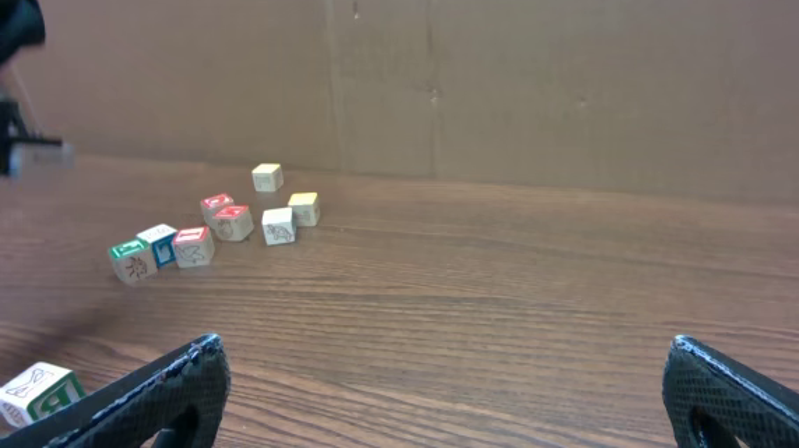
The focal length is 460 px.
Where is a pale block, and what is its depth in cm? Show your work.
Location: (193, 243)
Edge pixels: (191, 229), (197, 265)
Apparent span = √((197 - 191)² + (265 - 229)²) = 36 px
True span ≈ 3.7 cm
Depth = focal length · true span / apparent span = 460 · 3.7 / 36 = 47.3 cm
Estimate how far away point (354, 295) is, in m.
0.415
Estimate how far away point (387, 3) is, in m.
0.570
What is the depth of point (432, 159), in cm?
64.4
